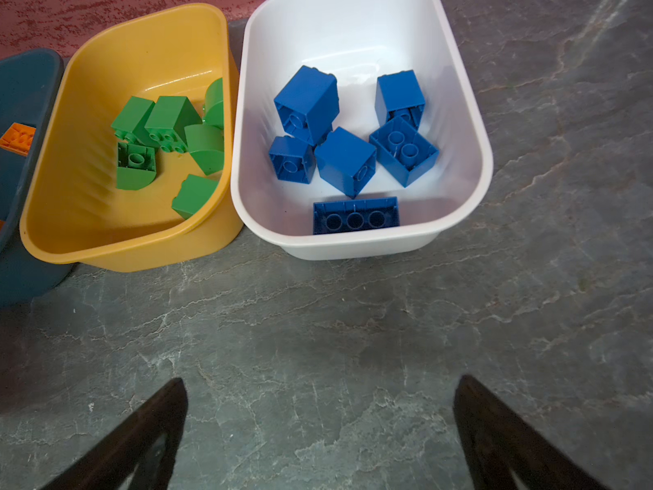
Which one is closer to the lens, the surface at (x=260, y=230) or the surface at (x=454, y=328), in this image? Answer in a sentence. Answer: It's the surface at (x=260, y=230).
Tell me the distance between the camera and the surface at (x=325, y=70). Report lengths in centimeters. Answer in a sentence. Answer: That's 29.2 centimetres.
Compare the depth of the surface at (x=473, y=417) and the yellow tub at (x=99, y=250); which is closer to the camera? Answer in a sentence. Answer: It's the surface at (x=473, y=417).
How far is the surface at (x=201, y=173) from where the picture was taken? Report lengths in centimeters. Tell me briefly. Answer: About 26.6 centimetres from the camera.
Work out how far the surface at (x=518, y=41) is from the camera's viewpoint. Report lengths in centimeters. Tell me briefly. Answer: 28.0 centimetres.
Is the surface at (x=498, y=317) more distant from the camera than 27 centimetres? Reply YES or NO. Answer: NO
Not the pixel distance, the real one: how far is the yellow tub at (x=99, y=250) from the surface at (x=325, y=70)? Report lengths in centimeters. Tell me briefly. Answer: Approximately 26.0 centimetres.
